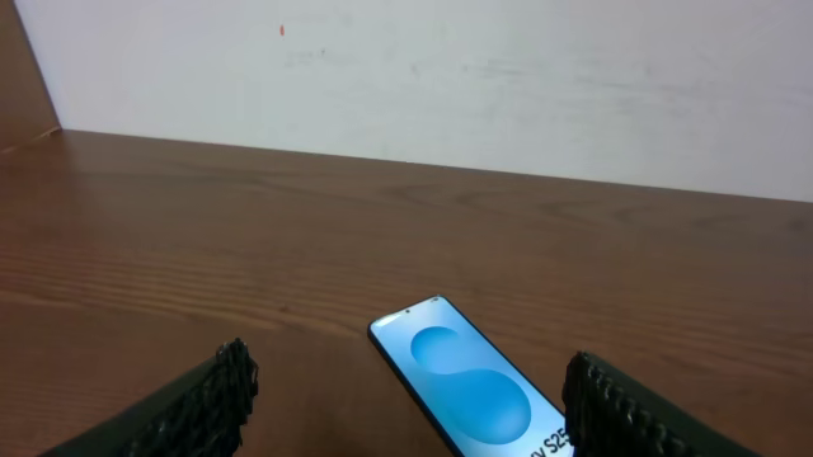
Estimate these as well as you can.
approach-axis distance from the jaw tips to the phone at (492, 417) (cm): 11.1
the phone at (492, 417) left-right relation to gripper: right
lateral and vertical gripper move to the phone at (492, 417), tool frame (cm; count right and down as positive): (5.3, 14.9)
